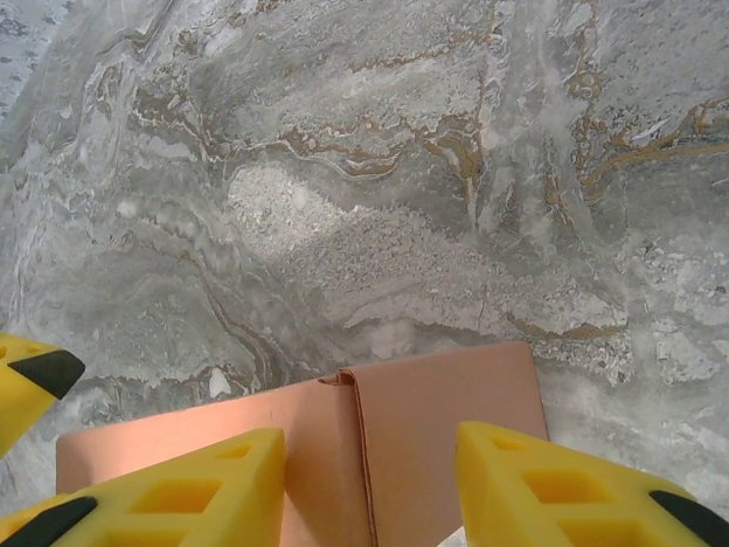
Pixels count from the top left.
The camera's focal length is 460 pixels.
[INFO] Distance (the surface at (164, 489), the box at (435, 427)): 6.3 cm.
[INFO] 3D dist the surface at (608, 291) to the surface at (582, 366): 2.7 cm.
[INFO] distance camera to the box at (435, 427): 11.1 cm.
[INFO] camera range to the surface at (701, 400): 13.5 cm.
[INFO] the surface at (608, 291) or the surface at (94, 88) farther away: The surface at (94, 88).
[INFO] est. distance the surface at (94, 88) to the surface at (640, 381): 48.3 cm.
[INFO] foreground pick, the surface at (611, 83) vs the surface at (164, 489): The surface at (164, 489).
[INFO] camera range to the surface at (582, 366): 15.5 cm.
